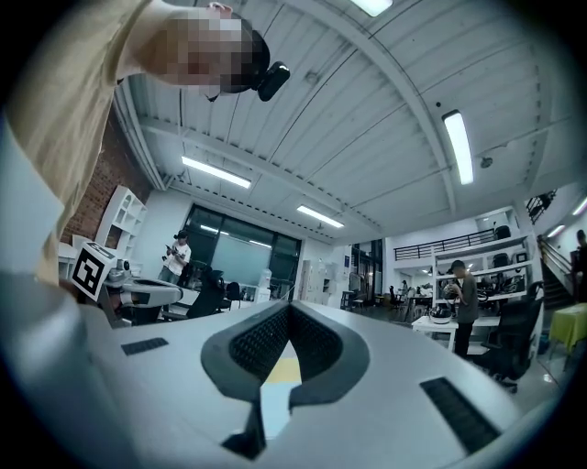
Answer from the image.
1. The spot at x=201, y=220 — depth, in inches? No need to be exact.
It's 165 in away.
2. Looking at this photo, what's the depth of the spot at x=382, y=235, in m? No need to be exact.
Roughly 4.18 m.
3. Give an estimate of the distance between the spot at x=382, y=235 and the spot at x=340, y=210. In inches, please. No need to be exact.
Around 86 in.
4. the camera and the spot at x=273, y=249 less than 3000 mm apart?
No
